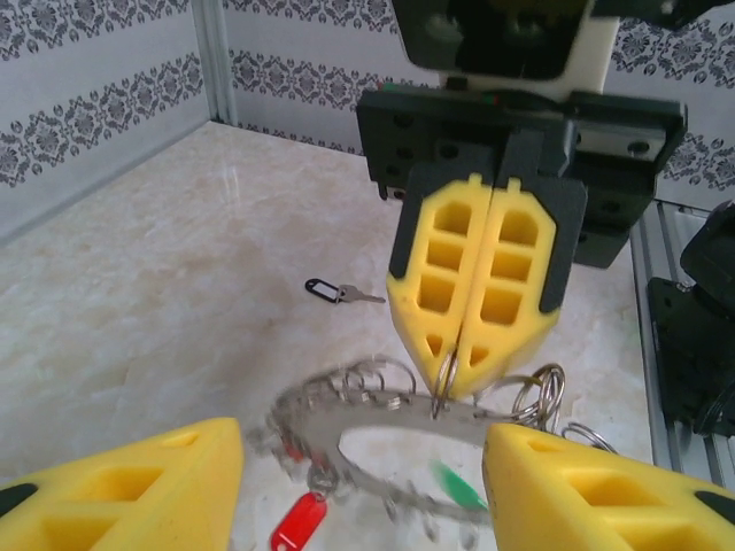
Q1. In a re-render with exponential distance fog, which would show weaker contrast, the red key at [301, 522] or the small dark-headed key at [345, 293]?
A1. The small dark-headed key.

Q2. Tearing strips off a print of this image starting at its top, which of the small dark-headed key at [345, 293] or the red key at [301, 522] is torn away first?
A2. The small dark-headed key.

